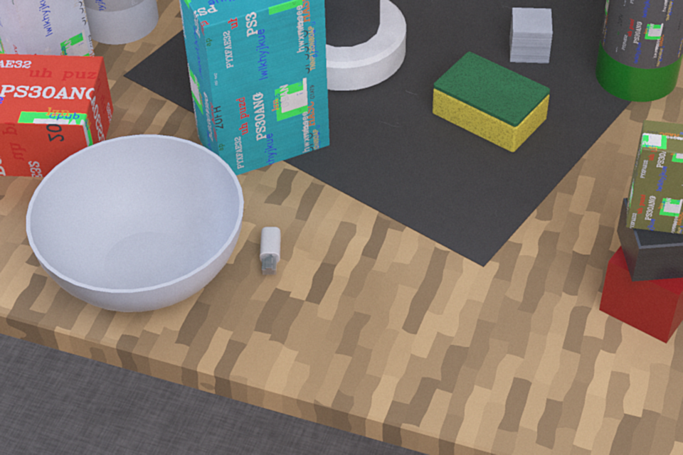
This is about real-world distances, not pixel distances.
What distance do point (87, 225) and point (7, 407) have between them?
3.705 feet

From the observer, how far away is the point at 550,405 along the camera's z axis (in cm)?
99.3

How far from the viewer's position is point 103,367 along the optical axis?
2.194 meters

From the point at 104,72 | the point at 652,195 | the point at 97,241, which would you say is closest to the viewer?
the point at 652,195

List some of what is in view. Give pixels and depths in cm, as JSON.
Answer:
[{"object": "bowl", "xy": [136, 222], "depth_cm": 111.9}, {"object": "cube", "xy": [531, 35], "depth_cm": 123.2}]

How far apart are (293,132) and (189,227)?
126 millimetres

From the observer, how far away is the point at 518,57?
125.4 cm

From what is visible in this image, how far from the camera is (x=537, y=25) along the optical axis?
1237 millimetres

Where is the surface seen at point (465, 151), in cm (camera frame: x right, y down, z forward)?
(11.0, -6.7, 117.7)

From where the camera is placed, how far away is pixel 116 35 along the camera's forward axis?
1280 mm

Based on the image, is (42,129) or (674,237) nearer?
(674,237)

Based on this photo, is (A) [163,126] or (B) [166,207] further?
(A) [163,126]

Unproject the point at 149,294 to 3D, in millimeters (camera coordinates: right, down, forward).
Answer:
(-144, 50, 994)

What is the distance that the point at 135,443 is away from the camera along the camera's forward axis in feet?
6.865

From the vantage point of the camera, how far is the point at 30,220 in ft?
3.419

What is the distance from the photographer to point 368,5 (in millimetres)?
1198

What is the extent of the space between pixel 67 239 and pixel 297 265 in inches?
7.48

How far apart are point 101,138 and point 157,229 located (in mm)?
119
